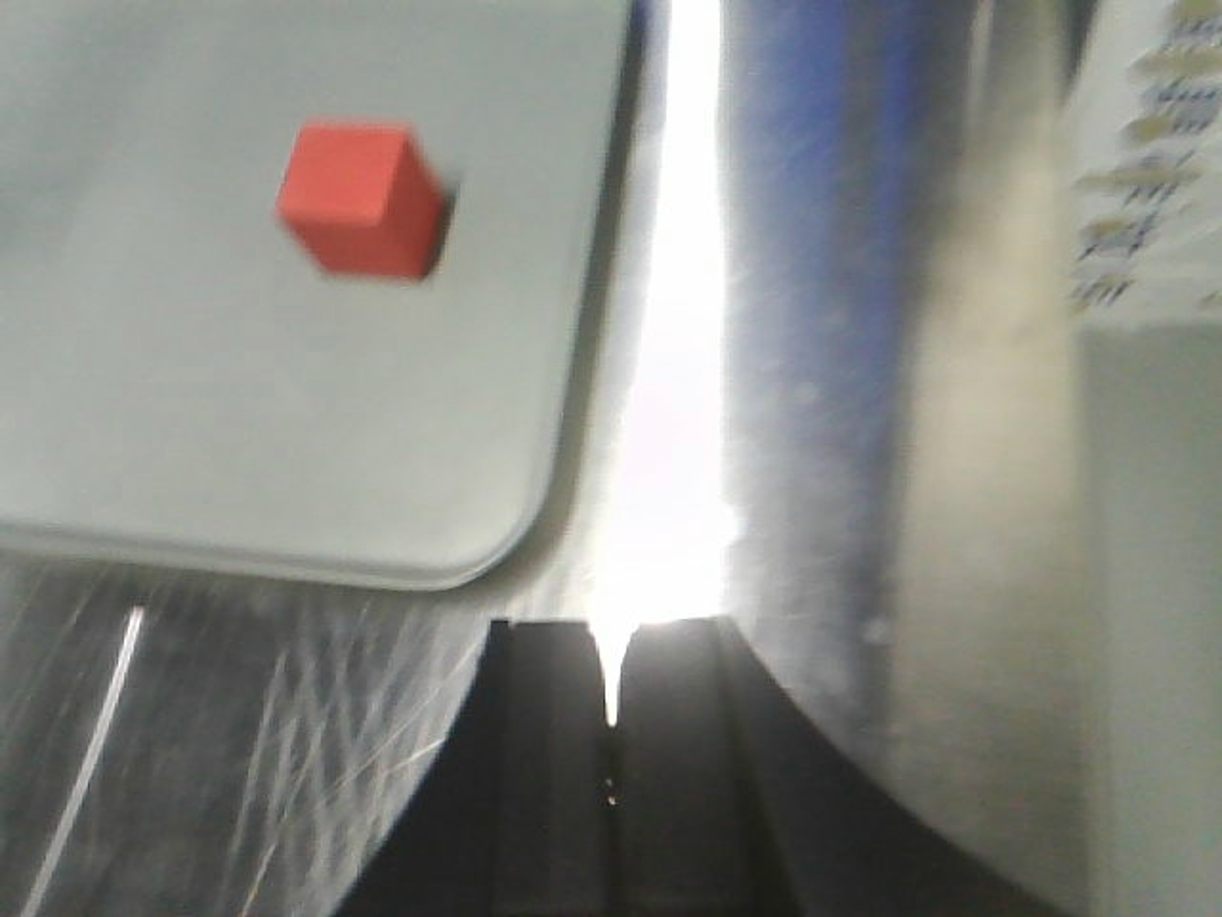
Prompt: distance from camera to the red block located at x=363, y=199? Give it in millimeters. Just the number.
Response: 276

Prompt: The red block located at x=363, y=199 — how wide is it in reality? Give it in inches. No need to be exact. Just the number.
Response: 2

